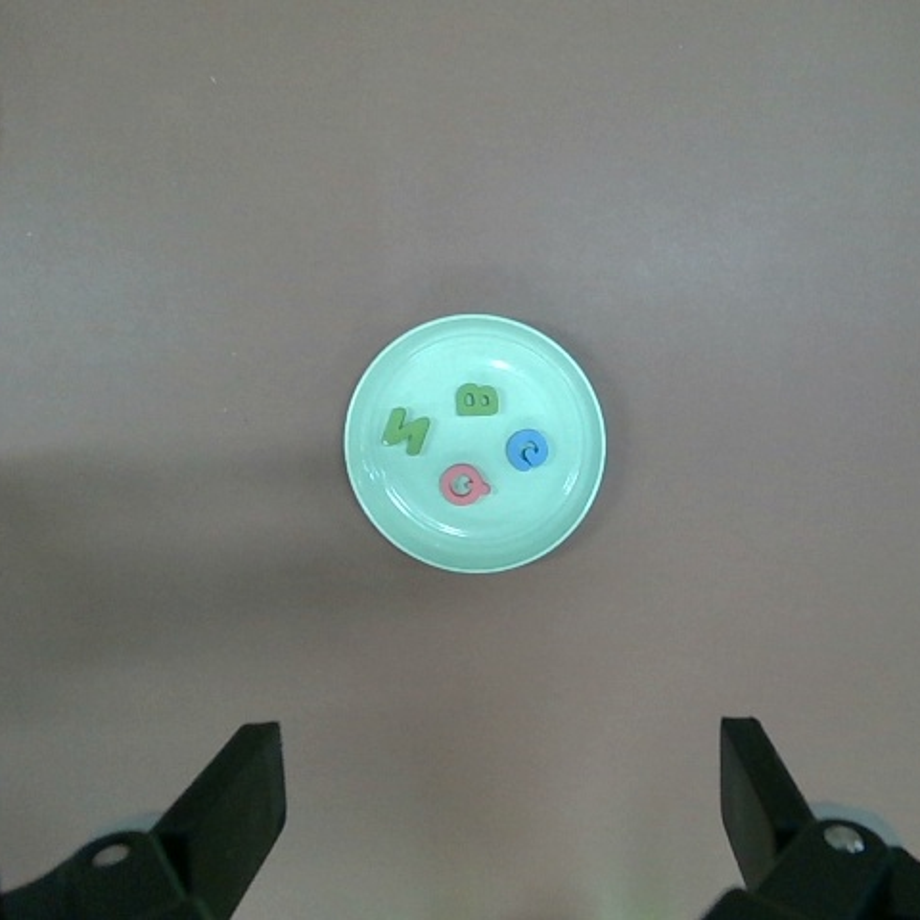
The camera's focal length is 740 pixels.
gripper-frame offset to the small green letter at x=399, y=432 - 10.3 centimetres to the left, 3.5 centimetres up, 42.2 centimetres forward
L/R offset to the green plate at x=476, y=432 - 4.3 centimetres to the left
fingertip plane to the green plate at x=476, y=432 - 42.7 centimetres
